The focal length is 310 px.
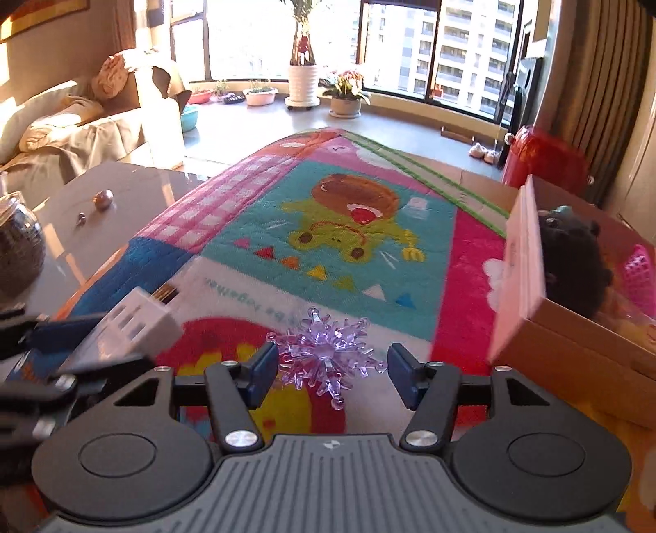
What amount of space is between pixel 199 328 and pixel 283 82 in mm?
3143

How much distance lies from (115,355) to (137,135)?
150.9cm

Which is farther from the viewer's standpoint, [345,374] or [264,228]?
[264,228]

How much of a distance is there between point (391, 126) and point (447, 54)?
2.967 feet

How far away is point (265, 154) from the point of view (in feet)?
1.248

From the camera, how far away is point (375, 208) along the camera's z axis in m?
0.299

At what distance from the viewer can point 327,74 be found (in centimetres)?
228.9

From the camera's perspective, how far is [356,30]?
6.885 ft

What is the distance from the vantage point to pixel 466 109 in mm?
2204

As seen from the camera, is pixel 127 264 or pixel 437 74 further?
pixel 437 74

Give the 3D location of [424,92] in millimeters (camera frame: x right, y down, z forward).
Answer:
(811, -1653, 2327)

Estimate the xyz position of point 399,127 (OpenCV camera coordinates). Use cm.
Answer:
(52.1, -118.8, 221.0)

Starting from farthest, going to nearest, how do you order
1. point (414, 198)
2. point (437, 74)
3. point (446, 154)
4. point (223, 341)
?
1. point (437, 74)
2. point (446, 154)
3. point (414, 198)
4. point (223, 341)

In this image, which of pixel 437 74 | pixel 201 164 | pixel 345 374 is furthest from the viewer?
pixel 437 74

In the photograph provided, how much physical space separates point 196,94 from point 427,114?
246.7cm

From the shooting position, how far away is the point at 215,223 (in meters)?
0.266

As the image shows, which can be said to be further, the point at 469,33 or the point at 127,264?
the point at 469,33

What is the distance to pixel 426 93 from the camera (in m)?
2.289

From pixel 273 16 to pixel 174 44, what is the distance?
152.8 cm

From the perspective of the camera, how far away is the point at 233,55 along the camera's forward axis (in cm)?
262.4

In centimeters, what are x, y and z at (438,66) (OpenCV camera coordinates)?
(91.1, -183.5, 210.8)

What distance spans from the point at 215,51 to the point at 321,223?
371.4cm

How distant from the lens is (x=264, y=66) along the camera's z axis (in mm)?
2622
